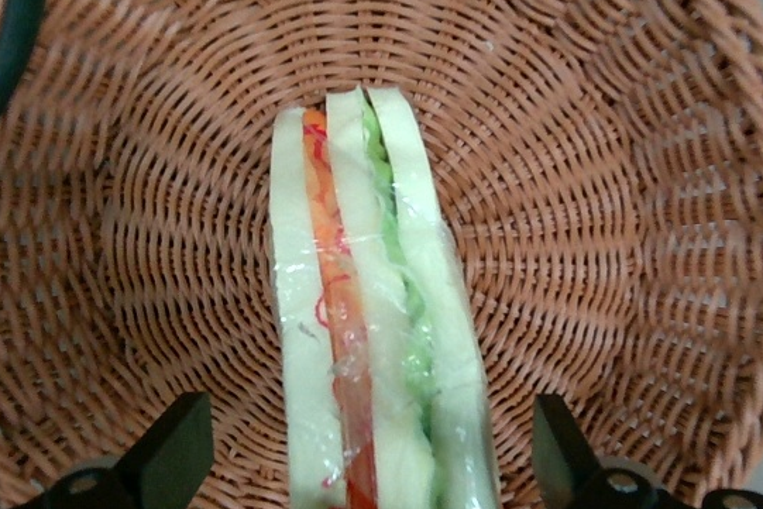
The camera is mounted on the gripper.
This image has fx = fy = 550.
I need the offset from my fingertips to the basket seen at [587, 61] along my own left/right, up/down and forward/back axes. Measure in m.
0.076 meters to the right, 0.106 meters up, 0.057 meters forward
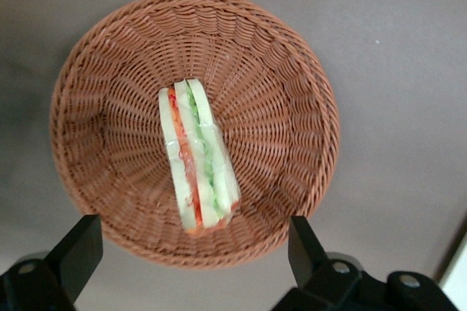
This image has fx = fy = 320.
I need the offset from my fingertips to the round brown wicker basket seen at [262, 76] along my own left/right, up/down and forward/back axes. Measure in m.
0.057 meters to the right, 0.066 meters up, 0.193 meters forward
